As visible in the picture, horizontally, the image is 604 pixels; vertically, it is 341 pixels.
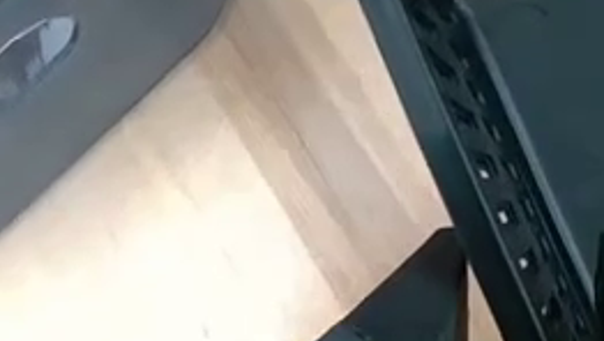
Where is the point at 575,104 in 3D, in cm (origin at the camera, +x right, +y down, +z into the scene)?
(6.0, -1.4, 15.6)

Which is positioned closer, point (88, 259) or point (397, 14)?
point (397, 14)

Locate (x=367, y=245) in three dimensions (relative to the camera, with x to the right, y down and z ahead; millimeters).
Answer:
(18, 20, 202)

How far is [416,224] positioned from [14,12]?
0.347ft

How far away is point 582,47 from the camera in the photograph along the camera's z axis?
15.6cm

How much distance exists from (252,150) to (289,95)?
1.8 centimetres

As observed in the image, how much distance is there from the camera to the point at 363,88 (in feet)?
0.677

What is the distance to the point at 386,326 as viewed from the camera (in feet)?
0.243

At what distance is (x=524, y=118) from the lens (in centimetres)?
15.8

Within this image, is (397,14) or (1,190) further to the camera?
(1,190)

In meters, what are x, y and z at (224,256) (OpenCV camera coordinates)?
(-0.019, 0.023, 0.211)

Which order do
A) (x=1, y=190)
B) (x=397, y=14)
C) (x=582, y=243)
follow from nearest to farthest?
(x=397, y=14)
(x=582, y=243)
(x=1, y=190)

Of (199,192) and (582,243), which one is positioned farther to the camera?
(199,192)

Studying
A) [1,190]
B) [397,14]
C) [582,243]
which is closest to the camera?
[397,14]

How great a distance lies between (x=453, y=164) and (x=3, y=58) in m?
0.111

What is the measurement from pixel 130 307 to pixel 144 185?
0.107 ft

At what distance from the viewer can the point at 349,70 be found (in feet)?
0.681

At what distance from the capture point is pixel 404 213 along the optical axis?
0.200 metres

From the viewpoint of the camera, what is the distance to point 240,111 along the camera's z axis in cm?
21.4

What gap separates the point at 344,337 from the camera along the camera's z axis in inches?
2.87

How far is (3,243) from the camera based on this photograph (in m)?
0.226

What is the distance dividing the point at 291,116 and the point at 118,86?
0.144 ft
